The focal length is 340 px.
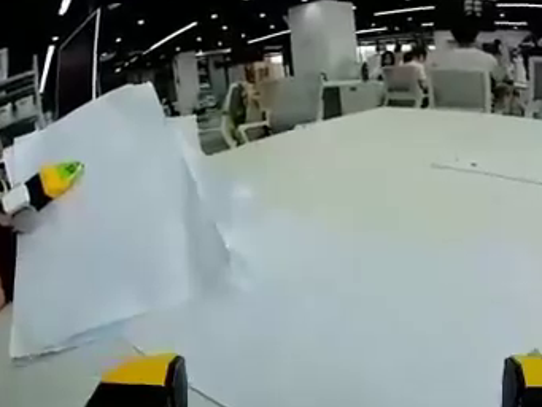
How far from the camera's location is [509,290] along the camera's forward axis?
175 mm

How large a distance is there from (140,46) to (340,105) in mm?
3681

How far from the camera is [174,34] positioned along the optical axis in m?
4.88

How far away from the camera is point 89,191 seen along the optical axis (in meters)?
0.29

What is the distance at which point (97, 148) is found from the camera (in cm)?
32.9

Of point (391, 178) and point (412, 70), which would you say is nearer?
point (391, 178)

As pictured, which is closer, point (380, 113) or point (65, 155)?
point (65, 155)

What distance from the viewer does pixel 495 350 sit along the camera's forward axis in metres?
0.14

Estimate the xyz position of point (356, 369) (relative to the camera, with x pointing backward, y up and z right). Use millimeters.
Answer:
(-154, -86, 41)

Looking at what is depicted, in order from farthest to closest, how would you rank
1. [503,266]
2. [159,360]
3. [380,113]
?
[380,113] > [503,266] > [159,360]

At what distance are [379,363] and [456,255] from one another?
0.404 feet

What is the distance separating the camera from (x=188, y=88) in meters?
5.08

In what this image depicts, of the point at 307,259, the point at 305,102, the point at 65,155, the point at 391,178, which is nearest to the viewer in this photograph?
the point at 307,259

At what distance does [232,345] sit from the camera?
18.9 centimetres

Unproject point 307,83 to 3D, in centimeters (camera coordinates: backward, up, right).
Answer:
(-247.0, 93.0, 25.5)

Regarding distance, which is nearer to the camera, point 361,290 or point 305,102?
point 361,290

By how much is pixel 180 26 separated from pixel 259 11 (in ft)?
4.35

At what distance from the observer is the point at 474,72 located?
1818 millimetres

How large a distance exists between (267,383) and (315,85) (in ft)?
8.15

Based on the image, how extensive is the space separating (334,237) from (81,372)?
0.770 ft

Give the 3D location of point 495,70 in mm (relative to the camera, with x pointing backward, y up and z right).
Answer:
(-1753, 928, 1455)

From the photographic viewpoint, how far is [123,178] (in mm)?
296

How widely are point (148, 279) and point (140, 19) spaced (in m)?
5.94
